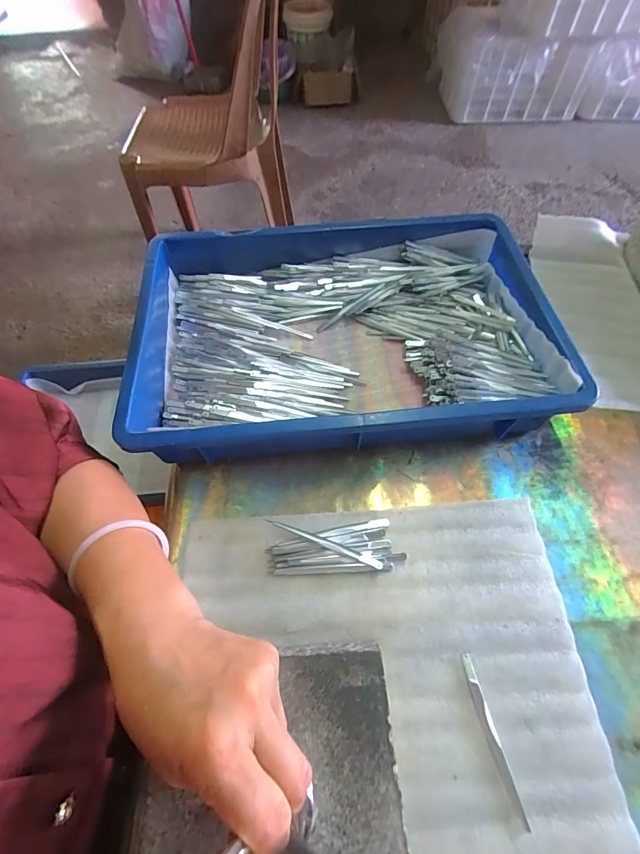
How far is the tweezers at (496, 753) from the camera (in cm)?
28.0
